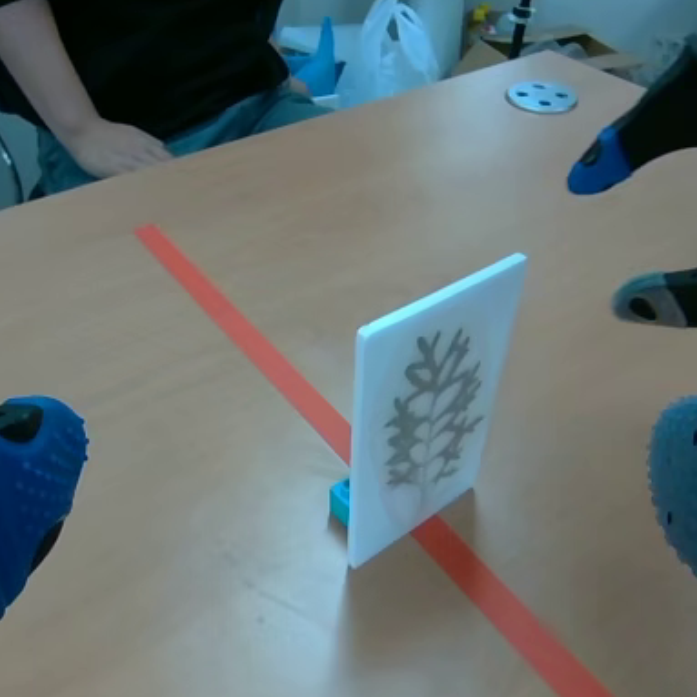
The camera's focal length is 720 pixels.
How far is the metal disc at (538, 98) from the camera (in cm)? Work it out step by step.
Physical size ≈ 7.6 cm
Edges: (506, 98), (575, 98)
Size in pixels = 575 - 506 = 69 px
Depth = focal length × physical size / size in pixels = 720 × 7.6 / 69 = 79.3 cm
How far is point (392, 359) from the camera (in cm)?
27.9
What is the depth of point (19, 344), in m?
0.498
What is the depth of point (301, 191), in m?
0.645
